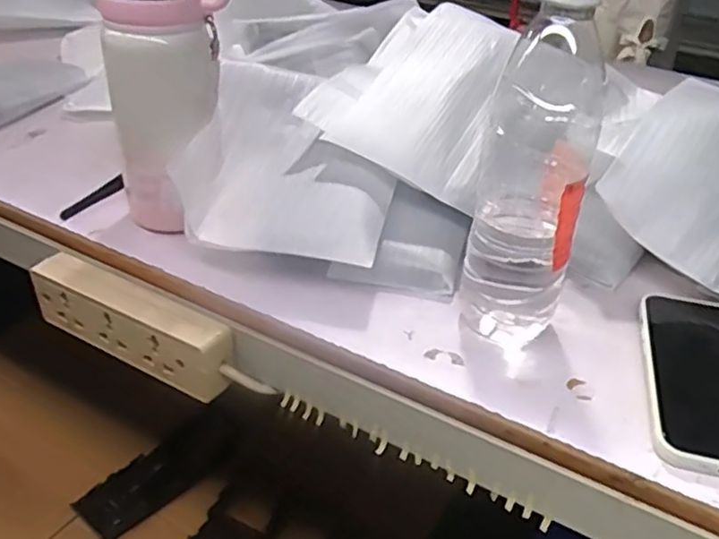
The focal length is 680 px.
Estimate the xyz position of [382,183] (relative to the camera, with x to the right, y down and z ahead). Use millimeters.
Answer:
(19, -68, 539)

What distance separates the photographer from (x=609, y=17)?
1647 mm

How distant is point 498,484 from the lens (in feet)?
1.345

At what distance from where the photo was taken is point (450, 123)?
537mm

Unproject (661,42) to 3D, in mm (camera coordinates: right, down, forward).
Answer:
(724, -545, 1602)

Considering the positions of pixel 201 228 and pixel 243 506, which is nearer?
pixel 201 228

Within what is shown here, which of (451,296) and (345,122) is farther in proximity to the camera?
(345,122)

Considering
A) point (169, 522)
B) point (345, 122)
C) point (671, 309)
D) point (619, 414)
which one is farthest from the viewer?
point (169, 522)

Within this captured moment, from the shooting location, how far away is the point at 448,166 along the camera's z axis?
0.514 m

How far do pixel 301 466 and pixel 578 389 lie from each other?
0.541 metres

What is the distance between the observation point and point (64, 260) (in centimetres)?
55.1

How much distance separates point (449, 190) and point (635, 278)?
0.158 meters

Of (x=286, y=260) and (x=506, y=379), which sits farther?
(x=286, y=260)

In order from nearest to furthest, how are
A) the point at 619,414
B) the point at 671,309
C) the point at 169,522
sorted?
the point at 619,414
the point at 671,309
the point at 169,522

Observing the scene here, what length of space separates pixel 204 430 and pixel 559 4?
742 millimetres

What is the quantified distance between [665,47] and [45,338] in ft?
4.974

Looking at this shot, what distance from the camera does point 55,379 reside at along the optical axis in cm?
115.3

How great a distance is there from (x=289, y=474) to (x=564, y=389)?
547mm

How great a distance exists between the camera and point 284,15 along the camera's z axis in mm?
725

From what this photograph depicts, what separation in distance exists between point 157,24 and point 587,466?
0.410 metres

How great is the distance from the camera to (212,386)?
1.586ft

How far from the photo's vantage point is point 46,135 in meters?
0.720

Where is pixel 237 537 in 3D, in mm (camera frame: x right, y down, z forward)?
(-149, 328, 836)
